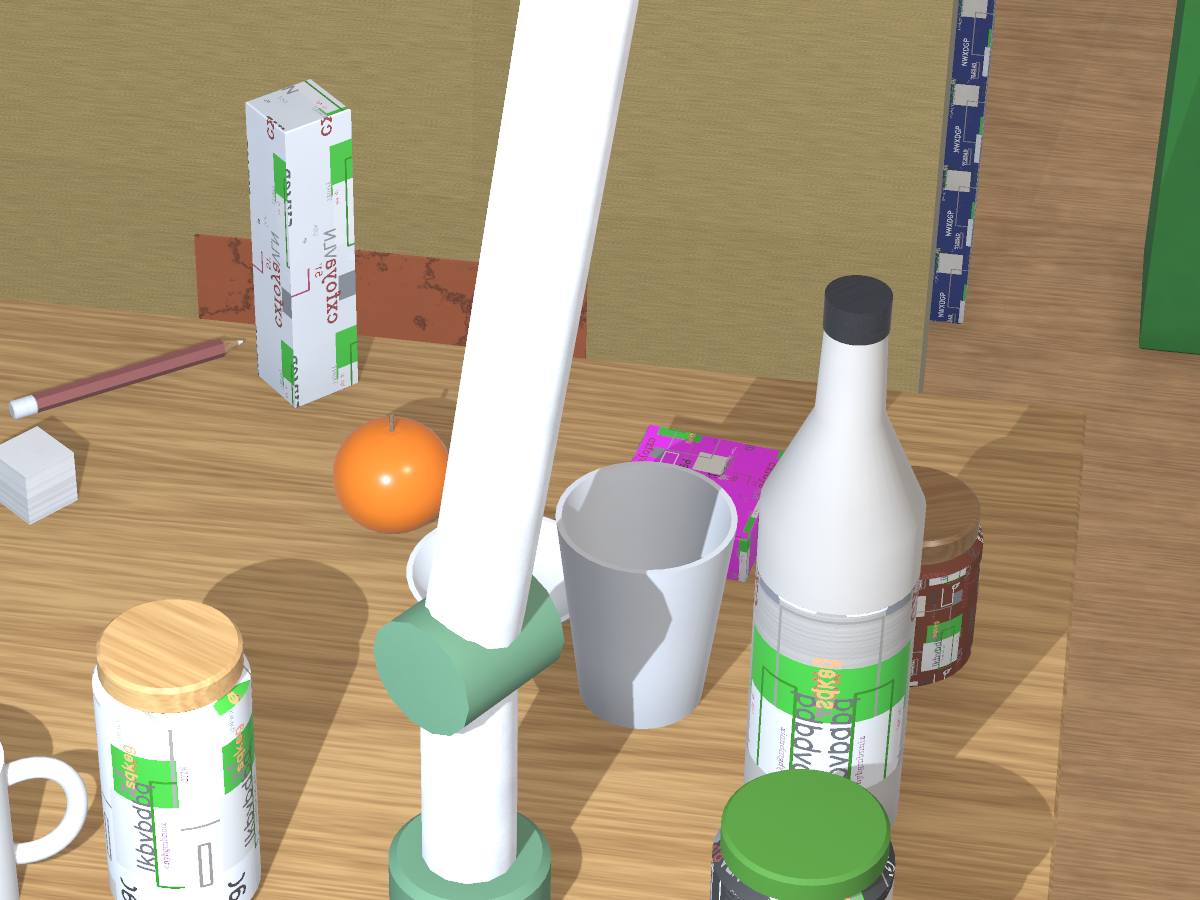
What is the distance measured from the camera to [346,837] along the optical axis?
1.728m

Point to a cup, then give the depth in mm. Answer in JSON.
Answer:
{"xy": [639, 612], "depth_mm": 1737}

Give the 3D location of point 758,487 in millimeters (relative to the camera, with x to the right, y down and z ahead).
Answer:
(84, 20, 1908)

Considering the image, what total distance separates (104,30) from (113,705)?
5.000 ft

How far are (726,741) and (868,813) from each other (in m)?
0.210

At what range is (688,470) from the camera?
1783 millimetres

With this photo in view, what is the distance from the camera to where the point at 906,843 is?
173.2 centimetres

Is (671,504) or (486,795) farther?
(671,504)

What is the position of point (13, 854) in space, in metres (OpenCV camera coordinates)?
(-0.273, 0.188, 1.671)

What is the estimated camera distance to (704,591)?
5.715 feet

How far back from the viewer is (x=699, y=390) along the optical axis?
6.644 feet

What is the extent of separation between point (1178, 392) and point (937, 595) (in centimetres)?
167.1

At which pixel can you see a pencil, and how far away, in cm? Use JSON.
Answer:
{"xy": [121, 377], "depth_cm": 201.0}

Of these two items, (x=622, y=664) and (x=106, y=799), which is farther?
(x=622, y=664)

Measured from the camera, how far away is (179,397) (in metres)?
2.010

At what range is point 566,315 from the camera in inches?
56.74

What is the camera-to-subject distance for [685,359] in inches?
124.08

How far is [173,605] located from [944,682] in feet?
1.381

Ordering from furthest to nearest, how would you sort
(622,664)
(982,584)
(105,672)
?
(982,584), (622,664), (105,672)
